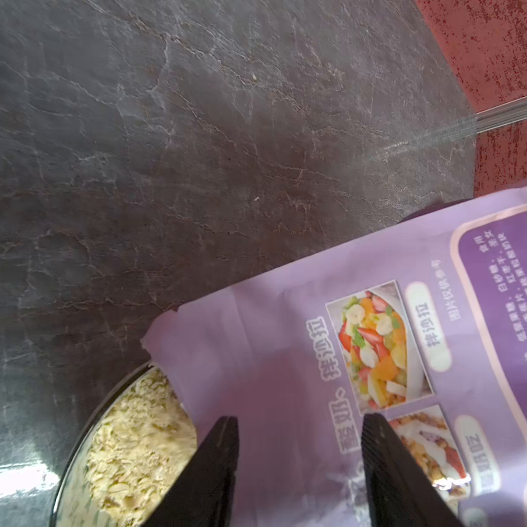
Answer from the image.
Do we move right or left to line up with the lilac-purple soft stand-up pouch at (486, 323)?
Right!

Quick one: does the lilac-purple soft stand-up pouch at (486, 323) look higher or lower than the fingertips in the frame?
Higher

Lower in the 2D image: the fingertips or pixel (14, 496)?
Pixel (14, 496)

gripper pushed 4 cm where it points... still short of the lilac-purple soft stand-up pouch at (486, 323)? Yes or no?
no

